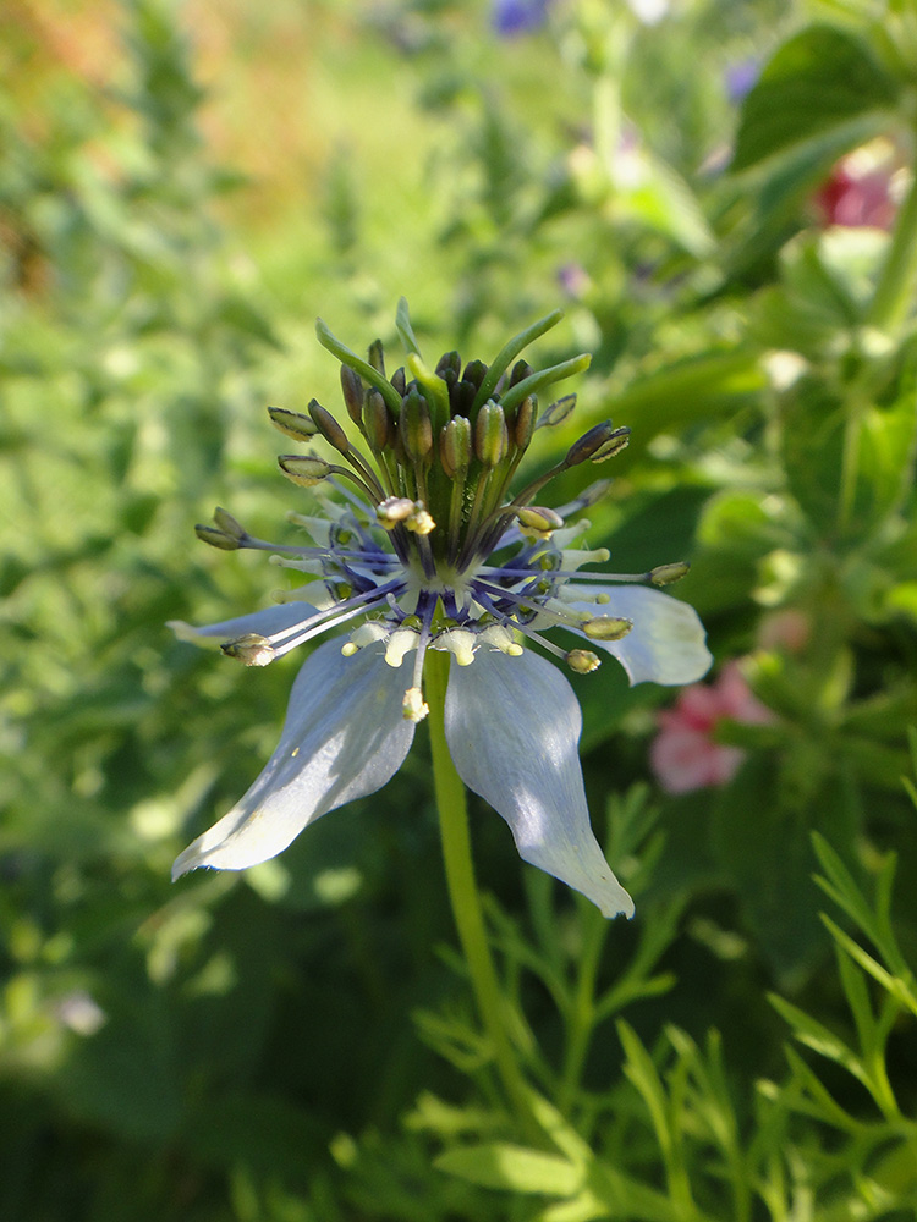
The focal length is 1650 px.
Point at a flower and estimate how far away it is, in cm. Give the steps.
Pixel: (450, 600)
Edge pixels: (460, 361), (519, 849)
Apparent span = √((519 − 460)² + (849 − 361)²) = 492 px
Actual span ≈ 3.3 cm
Depth = focal length × actual span / apparent span = 1650 × 3.3 / 492 = 11.1 cm
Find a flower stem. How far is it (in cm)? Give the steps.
Pixel: (468, 892)
Edge pixels: (428, 654), (531, 1134)
Apparent span = √((531 − 428)² + (1134 − 654)²) = 491 px
Actual span ≈ 3.3 cm
Depth = focal length × actual span / apparent span = 1650 × 3.3 / 491 = 11.1 cm
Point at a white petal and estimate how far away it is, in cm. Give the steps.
Pixel: (530, 765)
Edge pixels: (476, 655), (605, 914)
Apparent span = √((605 − 476)² + (914 − 655)²) = 289 px
Actual span ≈ 1.9 cm
Depth = focal length × actual span / apparent span = 1650 × 1.9 / 289 = 10.8 cm
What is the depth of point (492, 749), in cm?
10.6
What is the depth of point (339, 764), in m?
0.108
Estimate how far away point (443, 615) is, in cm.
11.2
